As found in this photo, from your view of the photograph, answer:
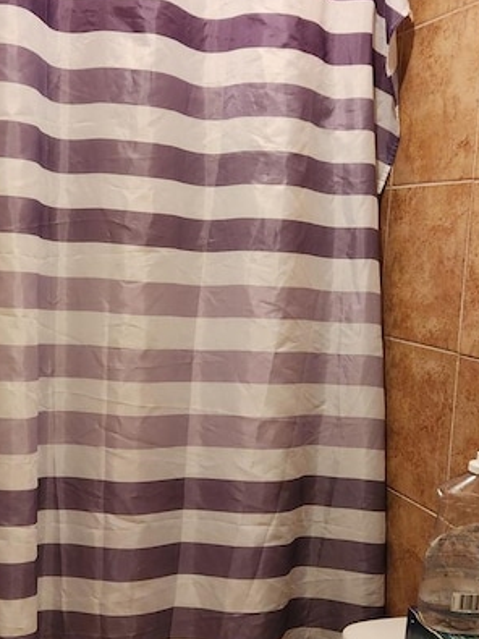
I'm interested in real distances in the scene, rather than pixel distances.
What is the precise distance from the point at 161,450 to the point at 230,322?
28 centimetres

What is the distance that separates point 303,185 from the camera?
1.60 m

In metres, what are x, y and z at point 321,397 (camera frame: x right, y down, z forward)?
(0.16, 0.15, 1.64)

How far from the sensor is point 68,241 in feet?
4.98

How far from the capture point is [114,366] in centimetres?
154

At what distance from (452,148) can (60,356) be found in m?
0.80

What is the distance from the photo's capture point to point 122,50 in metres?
1.50

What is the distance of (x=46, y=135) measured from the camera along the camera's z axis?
58.2 inches

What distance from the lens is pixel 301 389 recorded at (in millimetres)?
1619

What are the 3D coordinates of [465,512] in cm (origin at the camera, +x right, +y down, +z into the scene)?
(37, 32, 137)

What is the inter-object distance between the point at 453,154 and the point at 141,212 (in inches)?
22.3

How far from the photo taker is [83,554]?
1548mm

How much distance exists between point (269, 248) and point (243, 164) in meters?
0.16

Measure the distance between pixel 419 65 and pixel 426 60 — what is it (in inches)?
0.9

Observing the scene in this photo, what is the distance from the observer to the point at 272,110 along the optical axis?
5.12ft

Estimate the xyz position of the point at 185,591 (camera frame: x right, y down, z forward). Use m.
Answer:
(-0.10, 0.53, 1.59)

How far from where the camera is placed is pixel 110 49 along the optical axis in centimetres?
150

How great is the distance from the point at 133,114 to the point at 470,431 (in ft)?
2.65
